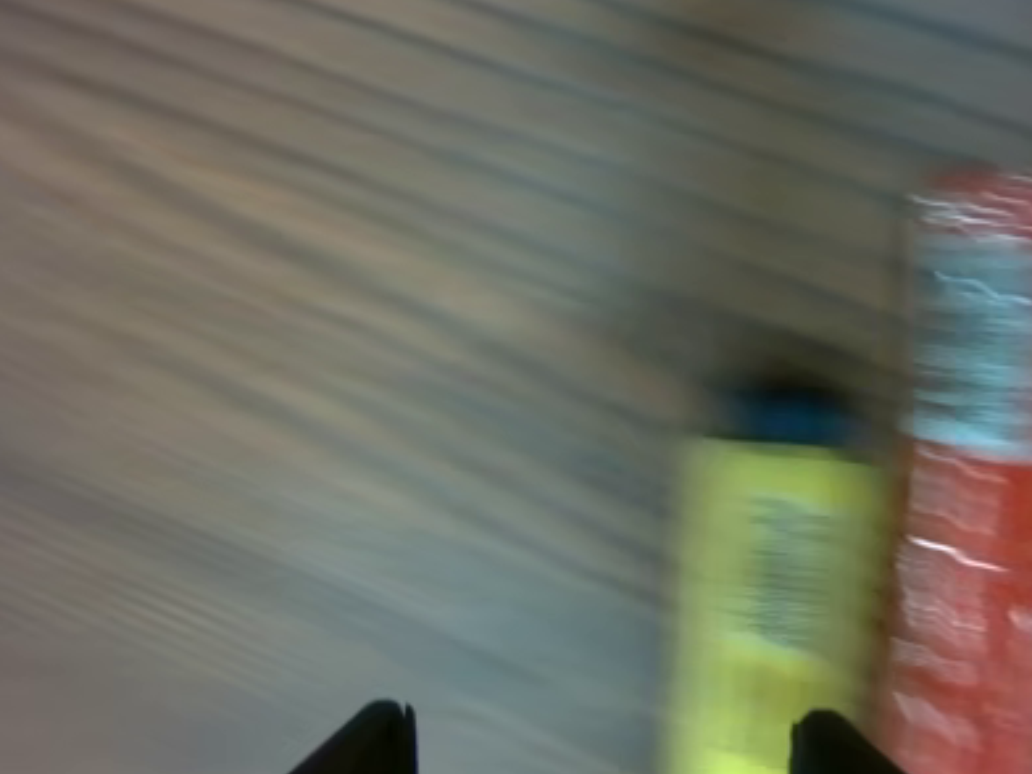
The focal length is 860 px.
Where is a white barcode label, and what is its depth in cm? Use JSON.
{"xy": [996, 306], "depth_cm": 13.5}
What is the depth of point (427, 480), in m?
0.16
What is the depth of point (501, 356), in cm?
14.9
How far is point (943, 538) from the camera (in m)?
0.15
